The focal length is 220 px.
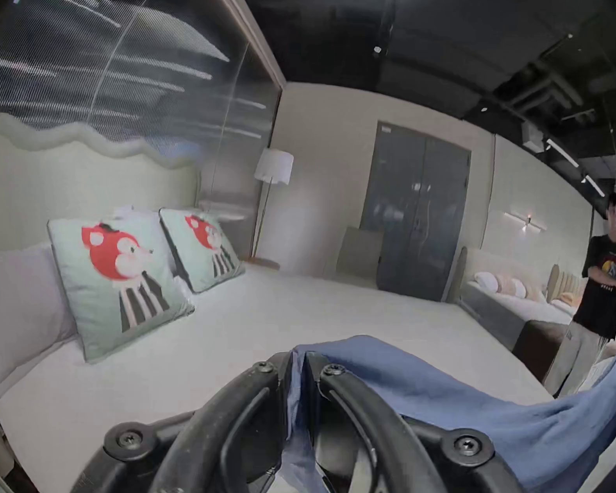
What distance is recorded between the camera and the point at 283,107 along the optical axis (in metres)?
2.741

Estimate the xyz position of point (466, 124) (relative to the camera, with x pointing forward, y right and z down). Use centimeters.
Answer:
(241.6, 231.0, -182.4)

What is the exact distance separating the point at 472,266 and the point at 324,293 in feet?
8.215

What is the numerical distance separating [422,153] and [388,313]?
252.6cm

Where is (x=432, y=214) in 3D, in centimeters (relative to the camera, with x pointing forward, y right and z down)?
(268.9, 168.3, -45.9)

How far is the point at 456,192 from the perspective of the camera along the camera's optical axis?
8.517 feet

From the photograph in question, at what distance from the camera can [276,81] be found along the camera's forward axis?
244.7cm

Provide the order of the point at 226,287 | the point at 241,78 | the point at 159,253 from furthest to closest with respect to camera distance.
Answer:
the point at 241,78 > the point at 226,287 > the point at 159,253

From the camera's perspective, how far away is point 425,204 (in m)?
2.686

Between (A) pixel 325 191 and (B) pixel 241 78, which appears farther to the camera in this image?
(A) pixel 325 191

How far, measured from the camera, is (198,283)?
0.852 m

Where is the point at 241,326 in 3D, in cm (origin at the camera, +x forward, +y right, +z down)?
(67.8, -21.8, 26.2)

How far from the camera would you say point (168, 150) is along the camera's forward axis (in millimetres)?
1092

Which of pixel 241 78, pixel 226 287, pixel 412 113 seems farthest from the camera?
pixel 412 113

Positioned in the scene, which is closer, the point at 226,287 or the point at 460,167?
the point at 226,287

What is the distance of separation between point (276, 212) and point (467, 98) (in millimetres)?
2968

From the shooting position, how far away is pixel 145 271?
54.6 centimetres

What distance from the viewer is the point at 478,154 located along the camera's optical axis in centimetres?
245.5

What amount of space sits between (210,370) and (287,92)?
11.079 feet

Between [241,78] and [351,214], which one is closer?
[241,78]

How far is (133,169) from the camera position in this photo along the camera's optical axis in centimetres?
82.8

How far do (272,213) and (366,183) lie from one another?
51.46 inches

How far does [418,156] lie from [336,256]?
5.817 ft
